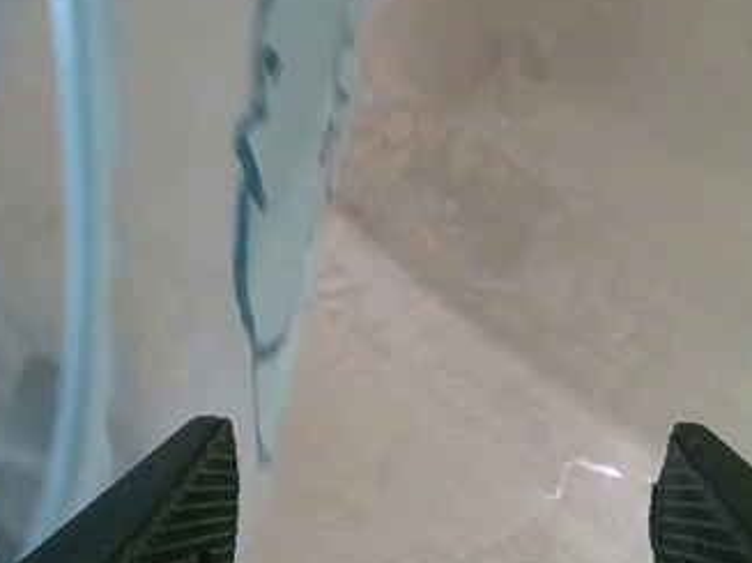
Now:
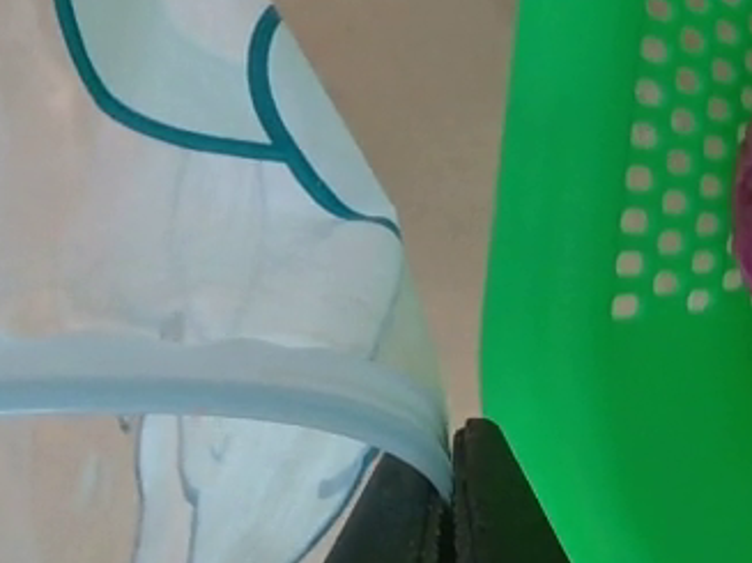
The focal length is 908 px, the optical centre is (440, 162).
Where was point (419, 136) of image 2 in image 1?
[716, 9]
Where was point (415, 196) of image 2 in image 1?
[696, 66]
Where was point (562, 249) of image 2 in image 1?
out of view
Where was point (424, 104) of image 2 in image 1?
out of view
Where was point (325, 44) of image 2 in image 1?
out of view
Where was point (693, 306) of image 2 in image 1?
out of view
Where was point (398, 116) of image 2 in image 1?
out of view
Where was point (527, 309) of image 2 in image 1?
out of view
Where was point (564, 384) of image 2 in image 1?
out of view
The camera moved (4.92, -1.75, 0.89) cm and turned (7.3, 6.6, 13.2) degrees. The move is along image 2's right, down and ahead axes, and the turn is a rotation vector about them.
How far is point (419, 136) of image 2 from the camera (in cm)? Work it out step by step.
Same point in image 1: (716, 9)
Lens distortion: small
Without the rotation = (716, 9) rotated by (-7.3, -6.6, -13.2) degrees = (575, 83)
Disparity in x = 575 - 419 = 156 px
Pixels from centre = 575 - 440 = 135 px
Depth = (focal length · move right - pixels from centre · move ahead) / disparity = (908 · 4.92 - 135 · 0.89) / 156 = (4467.36 - 120.15) / 156 = 4347.21 / 156 = 27.9 cm
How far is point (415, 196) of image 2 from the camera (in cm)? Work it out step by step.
Same point in image 1: (696, 66)
Lens distortion: small
Without the rotation = (696, 66) rotated by (-7.3, -6.6, -13.2) degrees = (571, 140)
Disparity in x = 571 - 415 = 156 px
Pixels from centre = 571 - 440 = 131 px
Depth = (focal length · move right - pixels from centre · move ahead) / disparity = (908 · 4.92 - 131 · 0.89) / 156 = (4467.36 - 116.59) / 156 = 4350.77 / 156 = 27.9 cm
